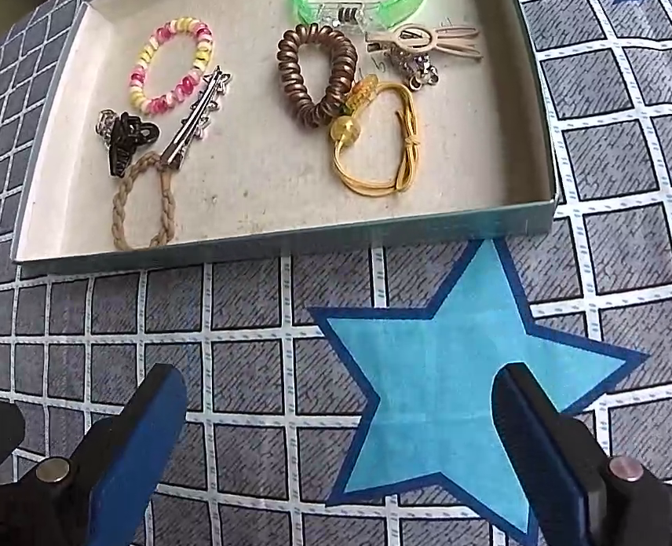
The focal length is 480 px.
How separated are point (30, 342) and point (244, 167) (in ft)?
0.628

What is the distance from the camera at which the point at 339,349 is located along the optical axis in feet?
0.670

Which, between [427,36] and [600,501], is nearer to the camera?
[600,501]

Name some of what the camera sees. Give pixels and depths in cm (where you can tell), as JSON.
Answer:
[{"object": "silver hair clip", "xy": [198, 119], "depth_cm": 24.5}, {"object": "yellow hair tie", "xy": [382, 150]}, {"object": "pink-yellow coil bracelet", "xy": [172, 67]}, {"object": "brown coil tie", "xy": [317, 73]}, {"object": "beige clip", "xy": [429, 40], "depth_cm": 20.7}, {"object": "shallow box", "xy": [288, 244], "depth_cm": 19.9}]

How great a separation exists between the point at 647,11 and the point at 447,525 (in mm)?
262

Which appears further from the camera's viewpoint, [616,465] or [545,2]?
[545,2]

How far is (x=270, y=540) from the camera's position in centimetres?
19.5

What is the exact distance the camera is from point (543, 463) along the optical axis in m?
0.085

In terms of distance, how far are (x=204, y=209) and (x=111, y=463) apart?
0.580 feet

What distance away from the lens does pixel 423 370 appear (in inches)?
7.50

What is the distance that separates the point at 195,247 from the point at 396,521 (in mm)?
144

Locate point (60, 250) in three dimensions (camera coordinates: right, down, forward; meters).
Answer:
(-0.178, -0.013, 0.277)

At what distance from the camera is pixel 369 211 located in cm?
21.0

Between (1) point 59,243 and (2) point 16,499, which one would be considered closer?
(2) point 16,499

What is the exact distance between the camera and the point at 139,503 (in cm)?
8.6

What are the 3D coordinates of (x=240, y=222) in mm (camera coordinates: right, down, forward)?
(-46, -24, 231)

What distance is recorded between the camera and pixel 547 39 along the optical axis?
0.199 m

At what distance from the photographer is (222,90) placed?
0.819 feet
